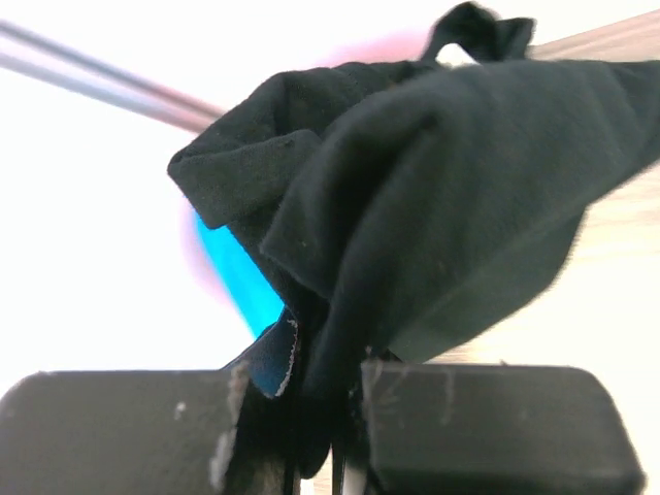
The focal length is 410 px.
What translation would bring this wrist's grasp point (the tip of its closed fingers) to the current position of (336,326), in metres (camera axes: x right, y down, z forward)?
(0.005, 0.001, -0.045)

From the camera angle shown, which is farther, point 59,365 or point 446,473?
point 59,365

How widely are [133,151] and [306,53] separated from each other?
17.7 cm

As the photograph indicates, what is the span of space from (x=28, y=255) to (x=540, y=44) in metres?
0.43

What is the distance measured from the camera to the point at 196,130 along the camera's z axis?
0.43 meters

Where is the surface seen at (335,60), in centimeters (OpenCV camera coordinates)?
(0.4, -16.8, 35.7)

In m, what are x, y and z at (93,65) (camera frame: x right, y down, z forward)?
(-0.185, -0.144, 0.312)

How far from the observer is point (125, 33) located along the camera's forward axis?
0.938 ft

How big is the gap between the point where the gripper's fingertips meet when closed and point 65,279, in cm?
24.1

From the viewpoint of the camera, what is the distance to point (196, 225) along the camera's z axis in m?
0.41

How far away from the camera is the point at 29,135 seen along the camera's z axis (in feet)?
0.93

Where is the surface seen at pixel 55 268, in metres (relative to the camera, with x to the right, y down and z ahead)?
(-0.199, 0.014, 0.290)

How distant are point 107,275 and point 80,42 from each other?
17.5 cm

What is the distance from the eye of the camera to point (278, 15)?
28.5 centimetres

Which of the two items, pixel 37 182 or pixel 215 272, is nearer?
pixel 37 182

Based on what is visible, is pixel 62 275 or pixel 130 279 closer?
pixel 62 275

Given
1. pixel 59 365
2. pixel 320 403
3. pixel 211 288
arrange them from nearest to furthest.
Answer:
pixel 320 403 < pixel 59 365 < pixel 211 288

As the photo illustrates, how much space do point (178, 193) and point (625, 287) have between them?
1.335ft

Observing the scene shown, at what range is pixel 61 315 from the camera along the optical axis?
28.9 cm

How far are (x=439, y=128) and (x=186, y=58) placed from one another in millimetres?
280

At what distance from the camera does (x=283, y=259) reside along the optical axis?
115 millimetres

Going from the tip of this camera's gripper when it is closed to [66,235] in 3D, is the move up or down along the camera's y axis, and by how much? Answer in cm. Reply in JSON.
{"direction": "up", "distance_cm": 2.9}

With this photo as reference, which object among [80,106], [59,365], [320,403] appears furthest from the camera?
[80,106]

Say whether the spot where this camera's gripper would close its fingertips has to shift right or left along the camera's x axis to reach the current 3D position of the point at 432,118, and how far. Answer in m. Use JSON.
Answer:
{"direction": "right", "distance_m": 0.035}

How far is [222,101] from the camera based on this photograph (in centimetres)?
42.0

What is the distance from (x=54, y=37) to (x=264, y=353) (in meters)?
0.31

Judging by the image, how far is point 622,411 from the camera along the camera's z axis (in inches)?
12.71
